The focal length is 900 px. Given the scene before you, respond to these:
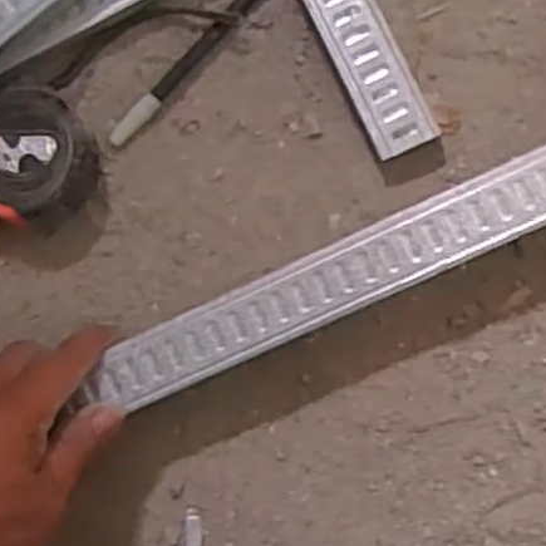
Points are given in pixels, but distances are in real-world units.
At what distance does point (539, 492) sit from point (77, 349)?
0.259 m

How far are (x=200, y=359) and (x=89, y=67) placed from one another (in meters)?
0.184

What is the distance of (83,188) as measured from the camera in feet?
1.596

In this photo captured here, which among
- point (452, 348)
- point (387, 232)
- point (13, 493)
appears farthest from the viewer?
point (452, 348)

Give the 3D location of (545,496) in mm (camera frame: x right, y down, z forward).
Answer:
(146, 120, 496)

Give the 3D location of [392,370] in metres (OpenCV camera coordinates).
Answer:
(0.065, 0.054, 0.501)

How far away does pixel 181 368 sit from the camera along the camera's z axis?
0.456 m

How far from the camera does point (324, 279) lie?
45.1 cm

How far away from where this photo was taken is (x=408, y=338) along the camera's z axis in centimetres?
50.3

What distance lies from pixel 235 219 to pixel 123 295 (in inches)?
3.07

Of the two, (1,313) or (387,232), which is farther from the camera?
(1,313)

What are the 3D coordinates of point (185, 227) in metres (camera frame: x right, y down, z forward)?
(-0.050, -0.026, 0.510)

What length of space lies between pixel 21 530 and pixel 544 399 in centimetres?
28.0

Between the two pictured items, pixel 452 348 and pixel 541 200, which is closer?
pixel 541 200

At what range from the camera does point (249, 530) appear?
0.507 metres

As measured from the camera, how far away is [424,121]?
0.484m

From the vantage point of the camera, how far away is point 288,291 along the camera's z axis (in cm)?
45.3

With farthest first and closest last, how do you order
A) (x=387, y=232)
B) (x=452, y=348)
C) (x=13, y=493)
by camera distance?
(x=452, y=348) → (x=387, y=232) → (x=13, y=493)

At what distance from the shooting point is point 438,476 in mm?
499

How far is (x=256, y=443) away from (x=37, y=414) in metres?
0.138

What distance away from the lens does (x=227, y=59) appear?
50.9cm

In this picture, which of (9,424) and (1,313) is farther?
(1,313)

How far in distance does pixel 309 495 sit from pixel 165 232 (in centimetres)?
16.7
